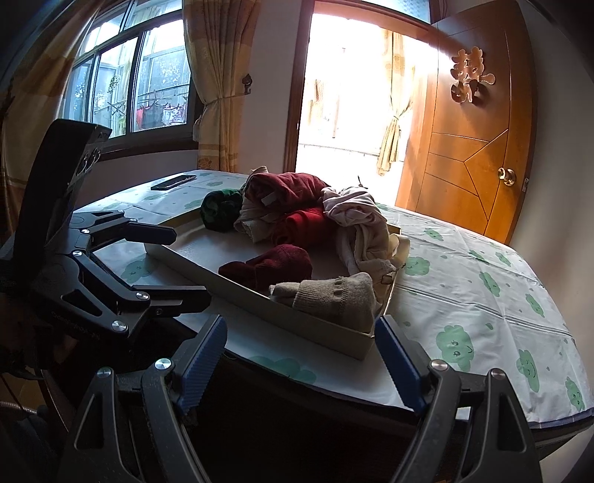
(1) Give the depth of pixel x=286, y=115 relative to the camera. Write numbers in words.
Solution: One hundred nine centimetres
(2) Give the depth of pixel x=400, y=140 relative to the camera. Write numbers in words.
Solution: Two hundred fifty-two centimetres
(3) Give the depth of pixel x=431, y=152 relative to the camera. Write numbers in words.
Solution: One hundred three centimetres
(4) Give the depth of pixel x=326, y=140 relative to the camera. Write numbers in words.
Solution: Two hundred sixty-two centimetres
